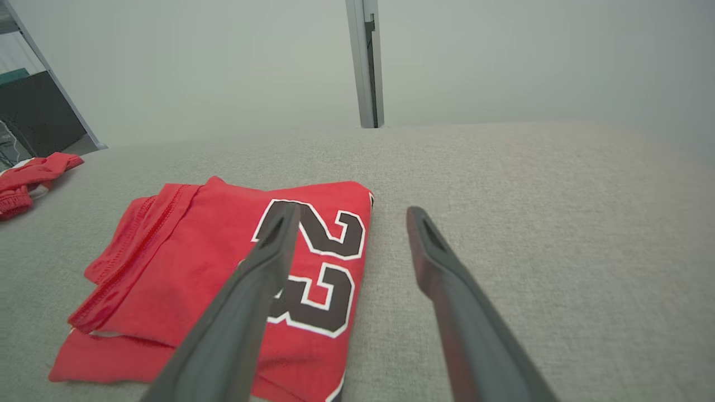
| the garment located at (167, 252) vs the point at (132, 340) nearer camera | The point at (132, 340) |
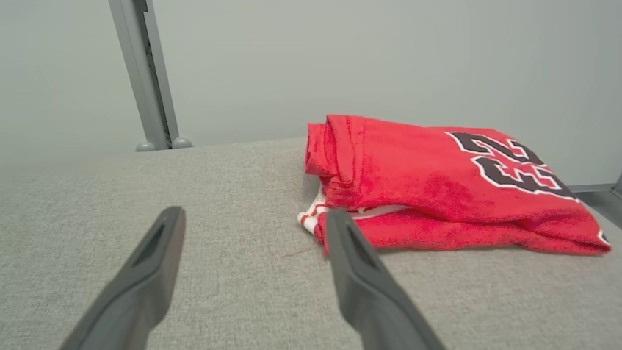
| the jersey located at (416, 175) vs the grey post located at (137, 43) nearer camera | The jersey |
